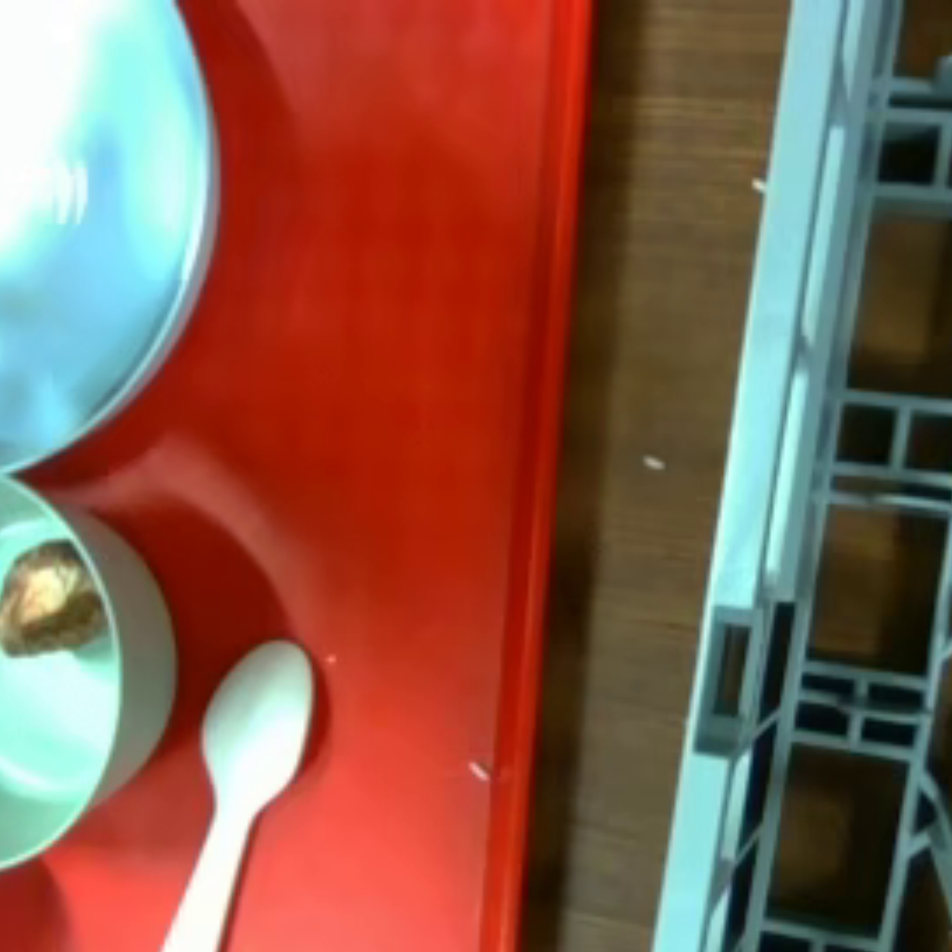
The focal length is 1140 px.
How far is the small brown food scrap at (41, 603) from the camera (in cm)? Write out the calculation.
Actual size ≈ 2.9 cm
Opposite edges: (19, 558), (64, 649)
Size in the image = √((64 − 19)² + (649 − 558)²) = 102 px
Distance from the camera = focal length × actual size / size in the image = 1140 × 2.9 / 102 = 32.4 cm
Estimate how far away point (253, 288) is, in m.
0.34
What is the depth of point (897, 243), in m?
0.30
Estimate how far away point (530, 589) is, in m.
0.32
